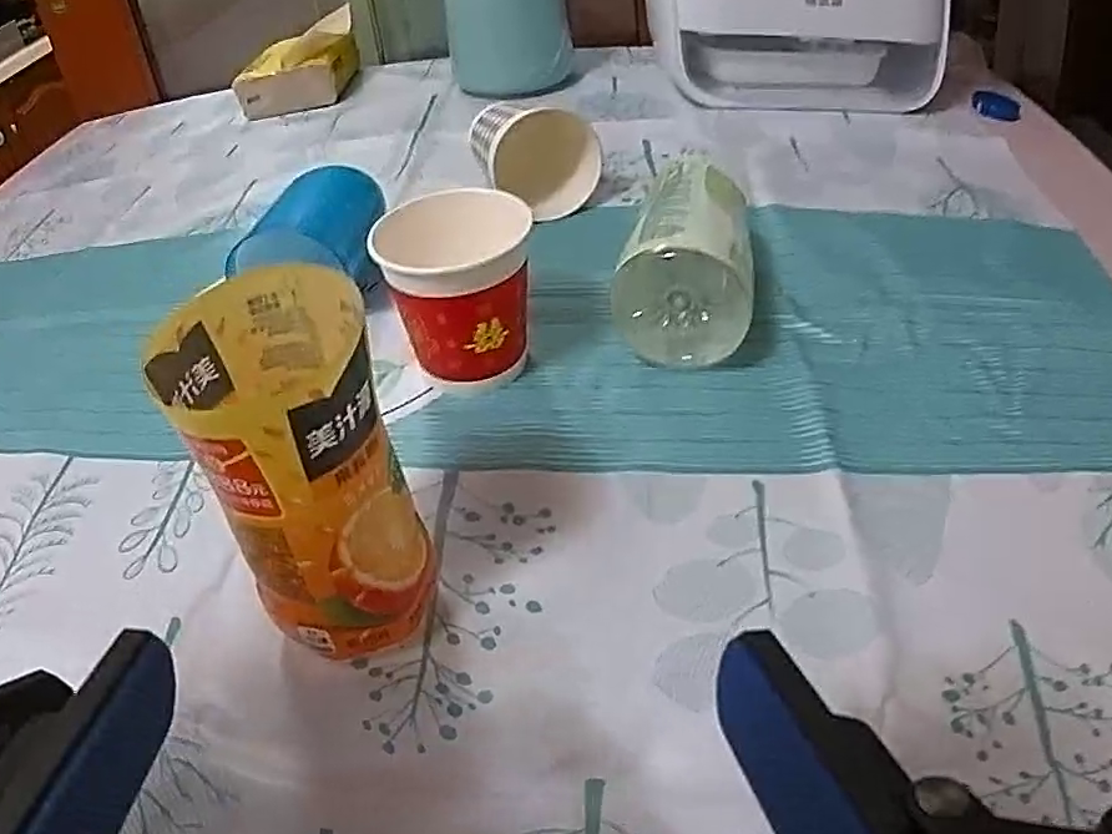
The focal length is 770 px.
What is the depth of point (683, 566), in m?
0.263
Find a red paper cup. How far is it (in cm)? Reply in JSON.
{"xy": [453, 252], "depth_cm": 32.1}
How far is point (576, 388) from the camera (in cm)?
34.1
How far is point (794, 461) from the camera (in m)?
0.287
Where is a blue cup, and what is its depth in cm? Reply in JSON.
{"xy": [321, 218], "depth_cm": 38.5}
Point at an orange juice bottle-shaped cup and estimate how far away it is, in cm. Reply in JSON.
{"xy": [258, 370], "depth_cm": 23.0}
